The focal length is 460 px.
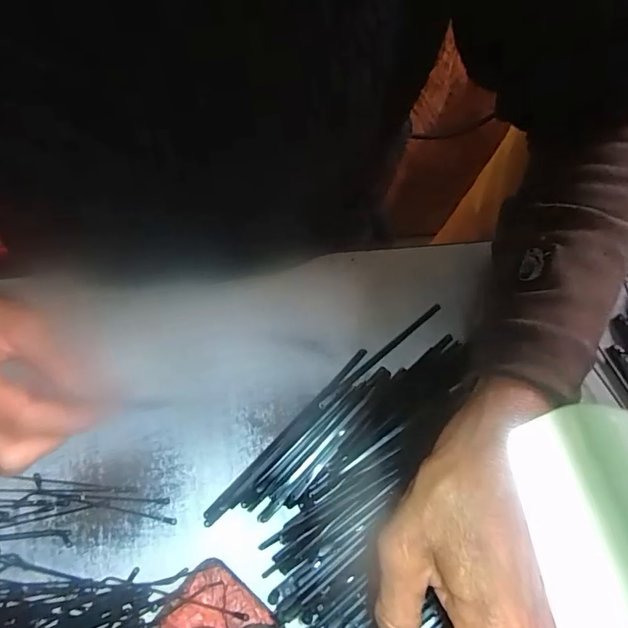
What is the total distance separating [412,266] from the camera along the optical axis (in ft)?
1.01

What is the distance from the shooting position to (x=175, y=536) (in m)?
0.25

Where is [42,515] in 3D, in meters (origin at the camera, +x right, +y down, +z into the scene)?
(-0.155, 0.116, 0.254)

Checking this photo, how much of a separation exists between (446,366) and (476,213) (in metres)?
0.37

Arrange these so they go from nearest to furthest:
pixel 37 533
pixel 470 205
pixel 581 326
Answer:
pixel 581 326, pixel 37 533, pixel 470 205

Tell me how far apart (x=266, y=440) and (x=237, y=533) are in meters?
0.05

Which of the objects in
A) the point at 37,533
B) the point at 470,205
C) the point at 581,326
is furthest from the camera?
the point at 470,205

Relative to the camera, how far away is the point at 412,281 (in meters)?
0.31

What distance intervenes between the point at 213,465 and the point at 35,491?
103mm

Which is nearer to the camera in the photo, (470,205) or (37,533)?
(37,533)

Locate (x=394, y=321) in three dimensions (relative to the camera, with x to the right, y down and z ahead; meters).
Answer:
(0.052, 0.005, 0.297)

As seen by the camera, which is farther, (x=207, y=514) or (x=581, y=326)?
(x=207, y=514)

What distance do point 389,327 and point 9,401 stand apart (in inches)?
8.33

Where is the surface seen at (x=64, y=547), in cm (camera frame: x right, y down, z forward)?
(-14.0, 13.1, 24.9)

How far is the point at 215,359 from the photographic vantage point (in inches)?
11.28

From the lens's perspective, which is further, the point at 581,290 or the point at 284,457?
the point at 284,457

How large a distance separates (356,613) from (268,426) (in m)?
0.11

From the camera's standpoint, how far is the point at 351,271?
0.31m

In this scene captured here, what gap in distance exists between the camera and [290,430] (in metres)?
0.27

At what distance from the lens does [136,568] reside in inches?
9.67

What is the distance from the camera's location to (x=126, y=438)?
270 mm

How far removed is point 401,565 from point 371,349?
0.13 metres

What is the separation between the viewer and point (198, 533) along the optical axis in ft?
0.83
